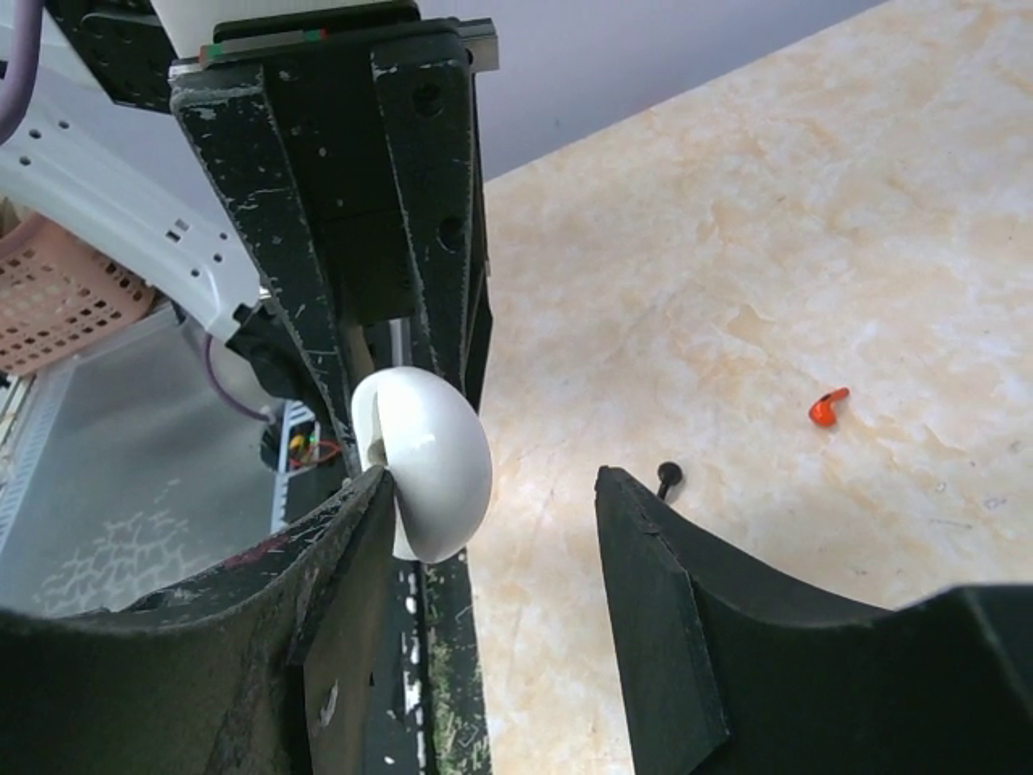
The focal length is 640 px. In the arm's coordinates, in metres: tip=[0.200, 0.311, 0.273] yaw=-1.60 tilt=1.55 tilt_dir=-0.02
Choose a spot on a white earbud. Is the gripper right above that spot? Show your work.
White earbud: at (417, 428)
Spot straight below the gripper: (668, 710)
Error right in the picture ≈ -0.015 m
Error up in the picture ≈ 0.008 m
Picture right, in the arm's axes = (cos(yaw), sin(yaw)) = (cos(-1.60), sin(-1.60)) = (-0.029, -1.000)
Picture up, in the arm's axes = (-sin(yaw), cos(yaw)) = (1.000, -0.029)
Move = error right × picture right + error up × picture up = -0.015 × (-0.029, -1.000) + 0.008 × (1.000, -0.029) = (0.008, 0.015) m
New position = tip + move = (0.200, 0.311) + (0.008, 0.015) = (0.208, 0.326) m
Length of the move = √(0.008² + 0.015²) = 0.017 m
Lined up (within 0.02 m)? 0.017 < 0.02, so yes
